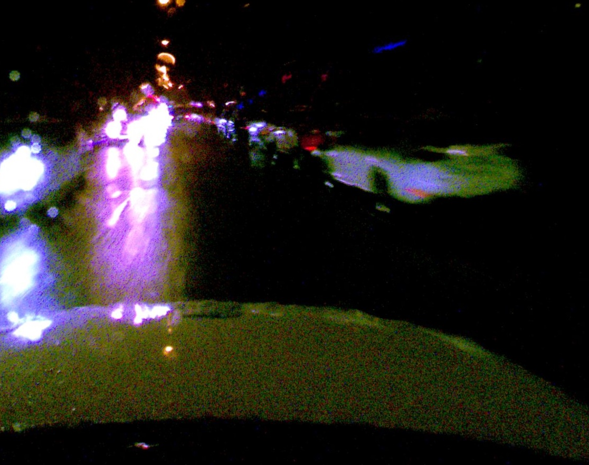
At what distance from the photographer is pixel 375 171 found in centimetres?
800

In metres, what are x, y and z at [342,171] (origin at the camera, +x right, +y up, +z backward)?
(0.87, 1.07, -9.55)

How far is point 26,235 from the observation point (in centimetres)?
736

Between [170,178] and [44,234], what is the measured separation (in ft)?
17.5

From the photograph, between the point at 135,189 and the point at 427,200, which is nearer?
the point at 427,200

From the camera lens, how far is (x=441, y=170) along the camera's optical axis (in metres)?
6.41

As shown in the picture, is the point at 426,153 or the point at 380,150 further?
the point at 380,150

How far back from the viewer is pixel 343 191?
983 cm

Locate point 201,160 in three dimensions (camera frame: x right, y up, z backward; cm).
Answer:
(-275, 207, -1542)

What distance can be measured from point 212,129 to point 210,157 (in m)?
22.9

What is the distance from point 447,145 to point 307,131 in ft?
19.8

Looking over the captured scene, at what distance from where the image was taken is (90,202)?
8224 mm

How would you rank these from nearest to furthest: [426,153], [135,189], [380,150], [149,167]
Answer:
1. [426,153]
2. [380,150]
3. [135,189]
4. [149,167]

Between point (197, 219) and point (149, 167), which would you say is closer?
point (197, 219)

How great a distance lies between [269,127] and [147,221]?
39.5 feet

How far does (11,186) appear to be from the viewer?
7.07 metres

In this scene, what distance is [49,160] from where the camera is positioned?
760cm

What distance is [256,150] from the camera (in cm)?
1865

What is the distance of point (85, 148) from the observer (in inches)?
392

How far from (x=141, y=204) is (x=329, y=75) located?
3607 cm

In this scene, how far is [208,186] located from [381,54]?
35.7 m

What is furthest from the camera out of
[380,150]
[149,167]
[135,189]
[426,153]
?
[149,167]

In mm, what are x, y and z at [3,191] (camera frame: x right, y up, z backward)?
(-4235, 492, -7027)
